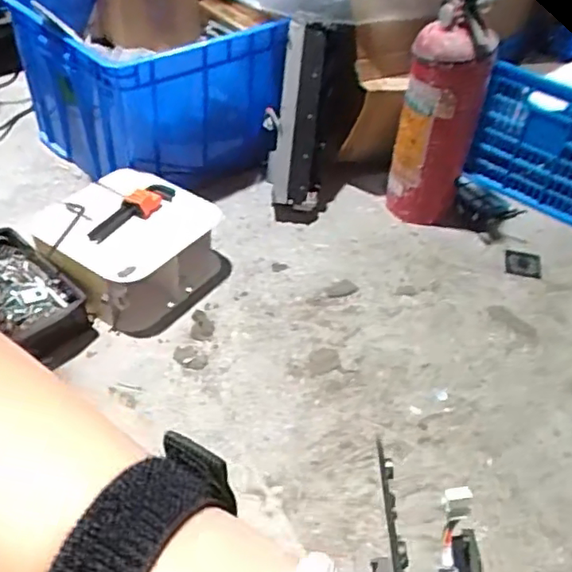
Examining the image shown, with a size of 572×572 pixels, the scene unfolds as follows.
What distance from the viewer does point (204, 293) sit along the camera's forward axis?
1.05 meters

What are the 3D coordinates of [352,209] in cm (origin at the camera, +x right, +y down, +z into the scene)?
(13.7, -15.6, 123.5)

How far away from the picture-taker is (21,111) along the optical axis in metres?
1.41

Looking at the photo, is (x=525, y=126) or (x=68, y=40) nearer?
(x=68, y=40)

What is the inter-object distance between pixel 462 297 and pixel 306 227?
1.079 feet

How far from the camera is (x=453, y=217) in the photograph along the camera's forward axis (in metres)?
1.25

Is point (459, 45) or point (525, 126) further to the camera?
point (525, 126)

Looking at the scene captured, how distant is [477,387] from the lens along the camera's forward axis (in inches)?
36.17

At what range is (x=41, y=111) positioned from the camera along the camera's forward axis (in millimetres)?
1342

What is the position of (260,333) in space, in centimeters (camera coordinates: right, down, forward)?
(-4.2, 7.8, 99.0)

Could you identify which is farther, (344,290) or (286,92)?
(286,92)

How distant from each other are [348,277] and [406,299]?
0.12m

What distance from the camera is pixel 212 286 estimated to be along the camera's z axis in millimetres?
1073

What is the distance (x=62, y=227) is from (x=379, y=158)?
647 millimetres

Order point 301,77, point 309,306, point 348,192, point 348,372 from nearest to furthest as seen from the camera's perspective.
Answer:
point 348,372, point 309,306, point 301,77, point 348,192

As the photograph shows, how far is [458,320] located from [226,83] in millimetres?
635

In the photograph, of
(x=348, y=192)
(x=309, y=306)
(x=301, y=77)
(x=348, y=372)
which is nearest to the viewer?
(x=348, y=372)

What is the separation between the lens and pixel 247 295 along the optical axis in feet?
3.44

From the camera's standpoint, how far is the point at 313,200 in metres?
1.18

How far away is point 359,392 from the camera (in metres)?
0.89

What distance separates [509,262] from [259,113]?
1.937ft

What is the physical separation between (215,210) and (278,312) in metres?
0.21

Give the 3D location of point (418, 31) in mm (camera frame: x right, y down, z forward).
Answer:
(241, -465, 1098)
